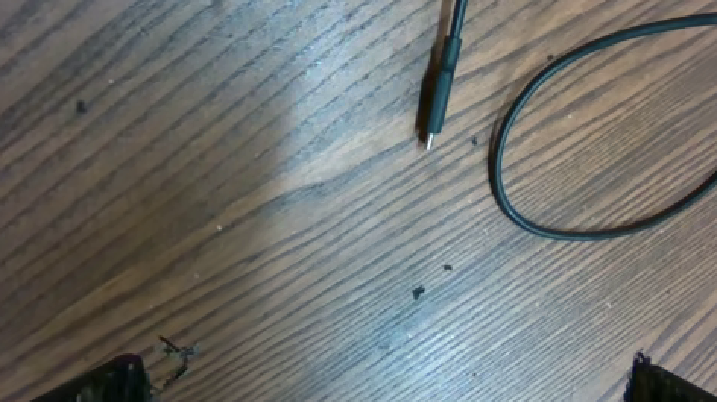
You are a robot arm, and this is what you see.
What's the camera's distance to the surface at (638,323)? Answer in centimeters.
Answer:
22.8 centimeters
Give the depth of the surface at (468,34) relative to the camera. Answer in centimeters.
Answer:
18.5 centimeters
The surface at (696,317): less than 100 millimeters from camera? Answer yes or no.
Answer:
no
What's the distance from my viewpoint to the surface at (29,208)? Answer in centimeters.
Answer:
16.8 centimeters
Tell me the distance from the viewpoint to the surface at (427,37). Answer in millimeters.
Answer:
183 millimeters
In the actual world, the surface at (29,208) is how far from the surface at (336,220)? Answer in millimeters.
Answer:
101 millimeters
